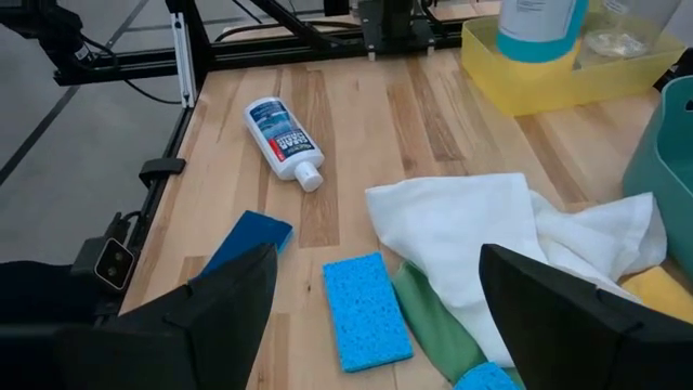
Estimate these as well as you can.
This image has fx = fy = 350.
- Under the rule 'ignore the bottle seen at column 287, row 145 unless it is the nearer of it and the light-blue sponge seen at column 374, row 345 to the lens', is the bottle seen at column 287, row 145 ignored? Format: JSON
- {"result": "yes"}
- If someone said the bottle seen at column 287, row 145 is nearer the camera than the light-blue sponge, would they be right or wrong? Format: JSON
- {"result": "wrong"}
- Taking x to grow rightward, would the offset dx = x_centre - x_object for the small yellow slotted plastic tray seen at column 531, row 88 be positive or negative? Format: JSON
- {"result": "negative"}
